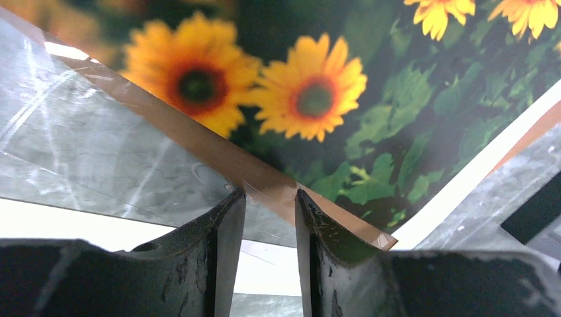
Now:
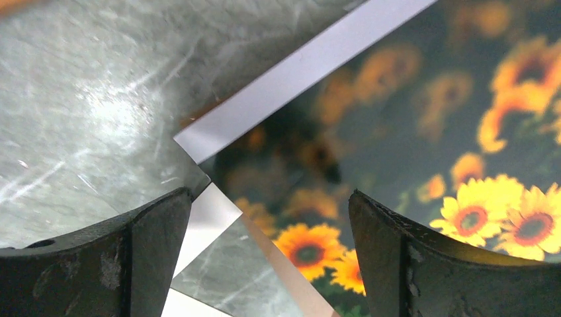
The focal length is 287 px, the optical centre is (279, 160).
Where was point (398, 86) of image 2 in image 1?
out of view
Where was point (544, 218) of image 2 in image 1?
out of view
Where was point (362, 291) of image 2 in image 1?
[316, 135]
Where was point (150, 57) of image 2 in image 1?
out of view
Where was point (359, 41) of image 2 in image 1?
out of view
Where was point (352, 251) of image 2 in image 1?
[273, 65]
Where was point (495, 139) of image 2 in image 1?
out of view
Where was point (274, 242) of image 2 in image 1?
[125, 75]
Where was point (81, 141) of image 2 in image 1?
out of view
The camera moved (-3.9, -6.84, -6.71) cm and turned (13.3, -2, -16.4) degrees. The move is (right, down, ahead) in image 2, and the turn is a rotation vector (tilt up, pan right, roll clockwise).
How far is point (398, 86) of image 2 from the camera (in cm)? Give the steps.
Same point in image 1: out of view, so can't triangulate
Depth ≈ 14.0 cm
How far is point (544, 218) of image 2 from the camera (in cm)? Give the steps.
Same point in image 1: out of view, so can't triangulate
Depth ≈ 19.8 cm
